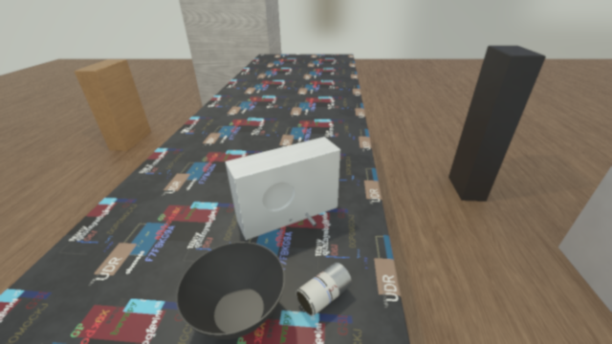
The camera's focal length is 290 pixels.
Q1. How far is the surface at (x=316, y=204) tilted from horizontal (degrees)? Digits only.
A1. 90

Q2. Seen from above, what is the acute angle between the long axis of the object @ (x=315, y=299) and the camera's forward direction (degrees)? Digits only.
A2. 52

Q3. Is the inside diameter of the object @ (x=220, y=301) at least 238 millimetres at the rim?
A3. Nope

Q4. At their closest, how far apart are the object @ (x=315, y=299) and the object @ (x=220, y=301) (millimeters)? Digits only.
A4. 23

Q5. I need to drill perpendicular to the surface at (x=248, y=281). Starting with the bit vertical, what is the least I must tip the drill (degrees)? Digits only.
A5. 54

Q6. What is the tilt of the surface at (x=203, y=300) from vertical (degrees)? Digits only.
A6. 33

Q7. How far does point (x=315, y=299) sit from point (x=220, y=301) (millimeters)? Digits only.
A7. 116

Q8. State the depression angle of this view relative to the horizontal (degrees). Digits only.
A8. 33

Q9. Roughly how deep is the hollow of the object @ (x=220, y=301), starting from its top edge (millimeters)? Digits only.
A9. 52

